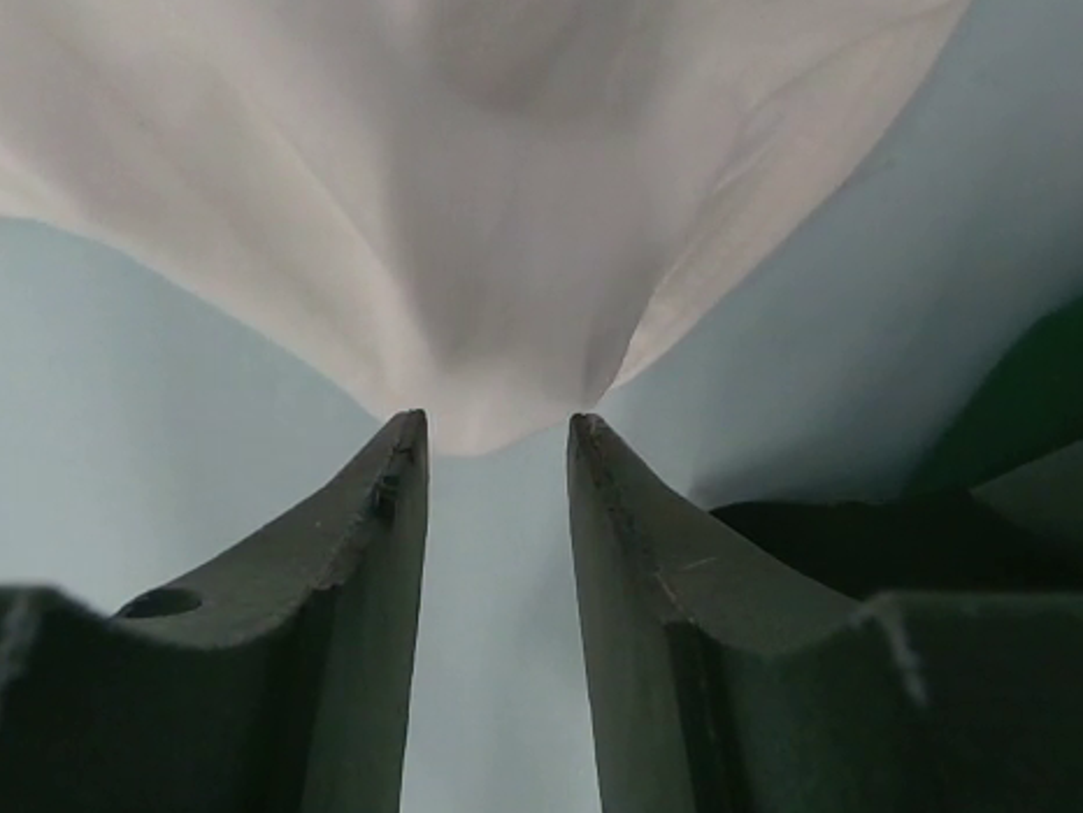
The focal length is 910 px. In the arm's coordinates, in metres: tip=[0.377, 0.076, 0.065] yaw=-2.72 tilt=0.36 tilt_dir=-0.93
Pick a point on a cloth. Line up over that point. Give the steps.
Cloth: at (458, 61)
Going straight down, the gripper lands at: (506, 355)
Offset right in the image: about -0.008 m
Offset up in the image: about 0.054 m
Image right, in the arm's axes = (cos(yaw), sin(yaw)) = (cos(-2.72), sin(-2.72)) = (-0.912, -0.409)
Image up, in the arm's axes = (-sin(yaw), cos(yaw)) = (0.409, -0.912)
Move = offset right * image right + offset up * image up = -0.008 * (-0.912, -0.409) + 0.054 * (0.409, -0.912) = (0.029, -0.046) m
Goal = tip + move = (0.377, 0.076) + (0.029, -0.046) = (0.406, 0.030) m
Distance to move = sqrt(0.029^2 + (-0.046)^2) = 0.054 m
Lined up before moving (within 0.02 m)? 0.054 >= 0.02, so no
